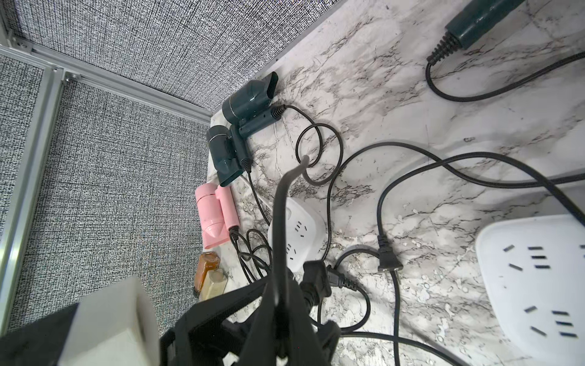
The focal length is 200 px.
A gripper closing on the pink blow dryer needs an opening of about 100 mm.
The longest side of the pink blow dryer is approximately 157 mm.
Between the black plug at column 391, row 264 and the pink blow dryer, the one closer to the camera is the black plug.
